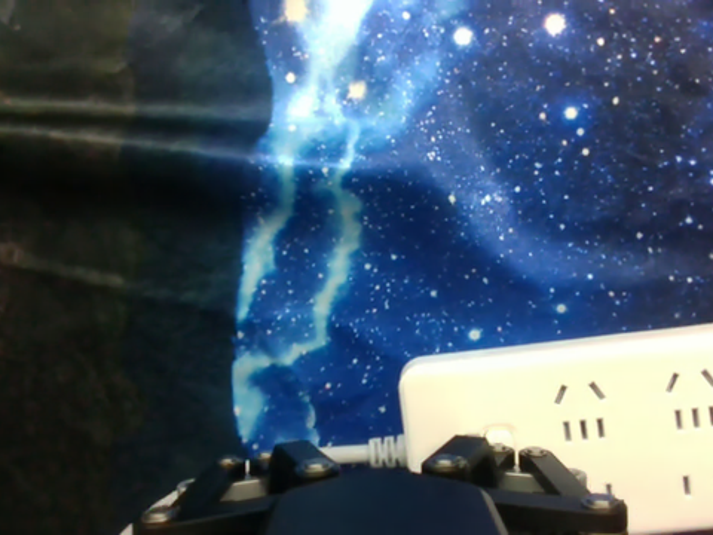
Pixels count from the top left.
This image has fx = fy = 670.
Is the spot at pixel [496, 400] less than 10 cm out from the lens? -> no
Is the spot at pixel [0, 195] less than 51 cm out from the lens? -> yes
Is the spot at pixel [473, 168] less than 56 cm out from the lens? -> yes
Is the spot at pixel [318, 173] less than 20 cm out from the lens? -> no
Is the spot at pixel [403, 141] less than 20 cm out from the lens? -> no
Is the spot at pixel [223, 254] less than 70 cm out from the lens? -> yes
